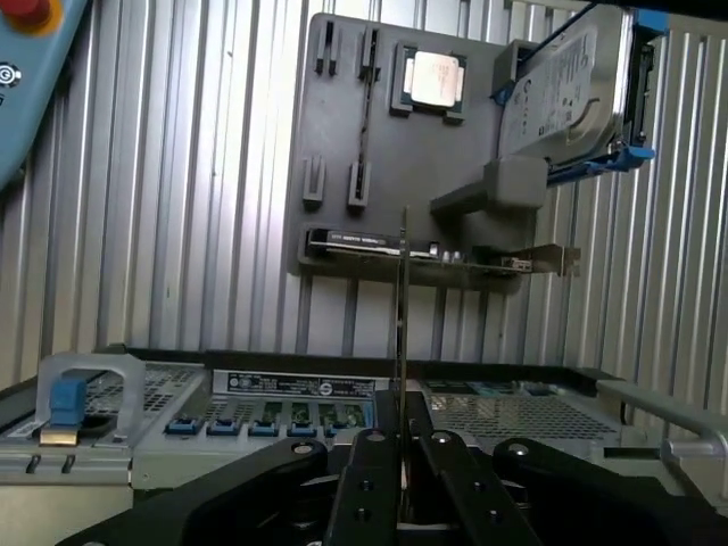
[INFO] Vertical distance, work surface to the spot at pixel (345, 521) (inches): 12.2
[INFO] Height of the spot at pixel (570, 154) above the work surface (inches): 4.8
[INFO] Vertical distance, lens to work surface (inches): 15.1
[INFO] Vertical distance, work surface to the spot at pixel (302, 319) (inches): 0.0
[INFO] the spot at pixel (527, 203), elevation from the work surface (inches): 5.9
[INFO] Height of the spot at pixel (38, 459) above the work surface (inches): 6.5
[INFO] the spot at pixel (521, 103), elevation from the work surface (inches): 2.2
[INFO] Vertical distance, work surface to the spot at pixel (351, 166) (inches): 0.7
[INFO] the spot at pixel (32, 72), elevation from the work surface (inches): 1.6
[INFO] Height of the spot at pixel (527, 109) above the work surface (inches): 2.5
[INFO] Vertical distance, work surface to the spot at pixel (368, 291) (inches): 0.0
